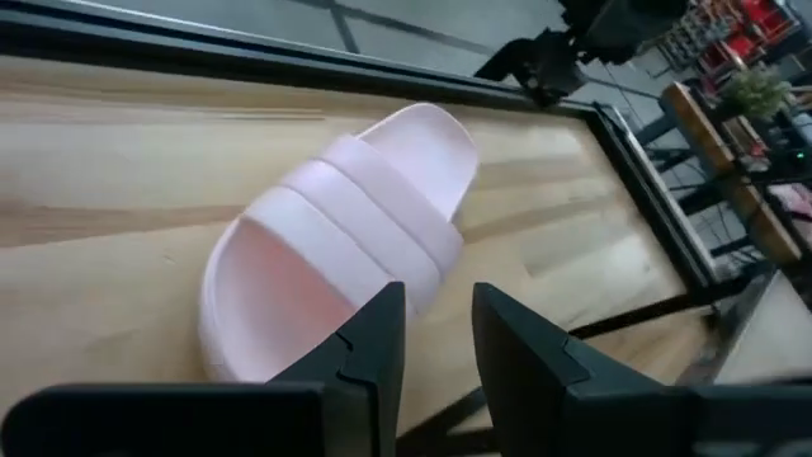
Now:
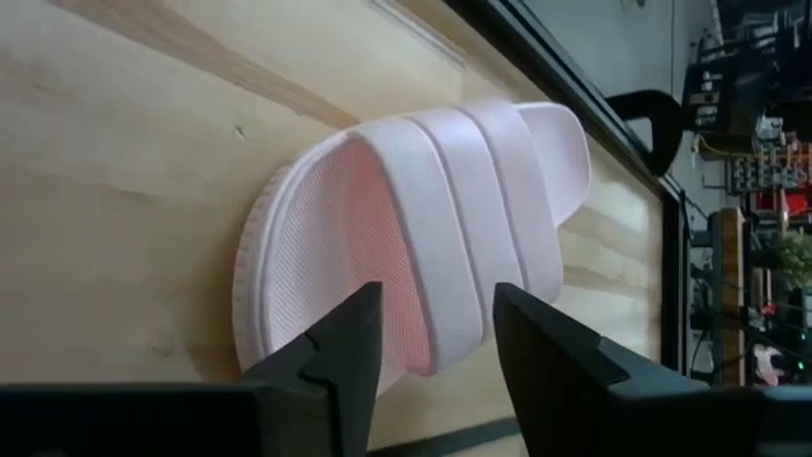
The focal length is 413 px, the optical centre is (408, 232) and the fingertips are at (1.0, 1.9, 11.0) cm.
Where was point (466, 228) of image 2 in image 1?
[363, 245]
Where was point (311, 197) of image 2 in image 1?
[233, 276]
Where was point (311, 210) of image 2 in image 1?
[238, 285]
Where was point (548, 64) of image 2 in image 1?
[395, 79]
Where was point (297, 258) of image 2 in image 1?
[243, 324]
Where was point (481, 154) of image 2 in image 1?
[342, 182]
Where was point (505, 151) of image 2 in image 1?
[361, 172]
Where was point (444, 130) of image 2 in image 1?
[306, 180]
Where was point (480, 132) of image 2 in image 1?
[334, 168]
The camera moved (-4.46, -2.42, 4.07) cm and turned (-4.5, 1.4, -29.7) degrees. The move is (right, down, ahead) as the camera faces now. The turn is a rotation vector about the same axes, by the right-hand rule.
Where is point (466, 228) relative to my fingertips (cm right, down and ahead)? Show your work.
Match in image 1: (363, 245)
Lens distortion: small
With the camera's turn undone = (363, 245) rotated by (4.5, -1.4, 29.7) degrees = (361, 187)
Disparity in x = 361 − 466 = -105 px
Pixels from centre = 361 − 408 = -47 px
Depth = (focal length × move right − pixels from centre × move ahead) / disparity = (413 × (-4.46) − (-47) × 4.07) / (-105) = (-1841.98 − (-191.29)) / (-105) = -1650.69 / (-105) = 15.7 cm
Right of the camera = (x − centre x) × depth / focal length = (466 − 408) × 15.7 / 413 = 2.2 cm
Down from the camera = (y − centre y) × depth / focal length = (228 − 232) × 15.7 / 413 = -0.2 cm
Offset = (right, down, depth) − fingertips = (2.2, -0.2, 15.7) − (1.0, 1.9, 11.0) = (1.2, -2.1, 4.7) cm
If I closed now, would that point be between the fingertips? no
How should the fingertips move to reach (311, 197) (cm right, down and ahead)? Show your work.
Match in image 1: (233, 276)
Lens distortion: small
With the camera's turn undone = (233, 276) rotated by (4.5, -1.4, 29.7) degrees = (230, 149)
Disparity in x = 230 − 311 = -81 px
Pixels from centre = 230 − 408 = -178 px
Depth = (focal length × move right − pixels from centre × move ahead) / disparity = (413 × (-4.46) − (-178) × 4.07) / (-81) = (-1841.98 − (-724.46)) / (-81) = -1117.52 / (-81) = 13.8 cm
Right of the camera = (x − centre x) × depth / focal length = (311 − 408) × 13.8 / 413 = -3.2 cm
Down from the camera = (y − centre y) × depth / focal length = (197 − 232) × 13.8 / 413 = -1.2 cm
Offset = (right, down, depth) − fingertips = (-3.2, -1.2, 13.8) − (1.0, 1.9, 11.0) = (-4.2, -3.1, 2.8) cm
If I closed now, would that point be between the fingertips? no
